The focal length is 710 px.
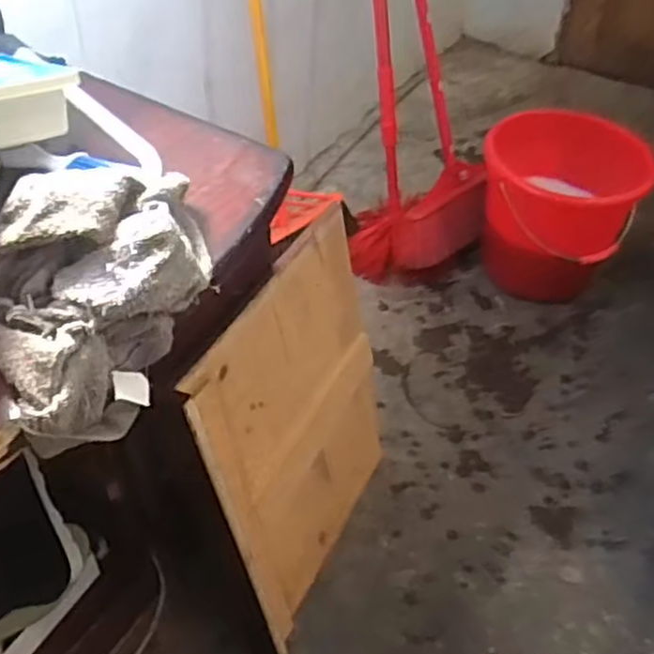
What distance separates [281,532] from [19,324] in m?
0.494

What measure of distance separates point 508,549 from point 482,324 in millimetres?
483

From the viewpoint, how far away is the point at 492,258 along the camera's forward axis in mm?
1410

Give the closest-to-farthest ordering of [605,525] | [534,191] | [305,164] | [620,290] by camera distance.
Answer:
1. [605,525]
2. [534,191]
3. [620,290]
4. [305,164]

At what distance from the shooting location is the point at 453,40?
6.903 feet

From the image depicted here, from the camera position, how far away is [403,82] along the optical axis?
1.870m

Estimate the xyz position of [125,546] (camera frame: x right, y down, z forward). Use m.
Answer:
(-0.245, 0.267, 0.859)

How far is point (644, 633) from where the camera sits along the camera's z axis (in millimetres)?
976

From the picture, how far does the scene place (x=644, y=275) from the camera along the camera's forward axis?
1.554 metres

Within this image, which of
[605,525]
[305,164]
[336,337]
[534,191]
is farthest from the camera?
[305,164]

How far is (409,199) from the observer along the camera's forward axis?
5.311 ft

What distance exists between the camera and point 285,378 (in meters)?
0.826

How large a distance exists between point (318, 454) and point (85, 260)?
0.526 metres

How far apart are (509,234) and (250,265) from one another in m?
0.724

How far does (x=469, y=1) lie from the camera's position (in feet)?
7.056

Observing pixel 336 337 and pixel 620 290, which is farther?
pixel 620 290

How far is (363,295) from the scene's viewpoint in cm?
139.9

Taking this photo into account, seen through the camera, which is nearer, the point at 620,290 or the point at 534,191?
the point at 534,191

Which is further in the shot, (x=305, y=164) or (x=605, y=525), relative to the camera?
(x=305, y=164)

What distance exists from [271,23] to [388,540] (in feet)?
3.158

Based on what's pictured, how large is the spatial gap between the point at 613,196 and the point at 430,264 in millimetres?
357

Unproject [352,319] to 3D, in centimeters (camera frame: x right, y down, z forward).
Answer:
(3.4, -1.0, 96.8)

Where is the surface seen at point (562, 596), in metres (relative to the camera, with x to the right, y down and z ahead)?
(0.328, 0.375, 0.991)
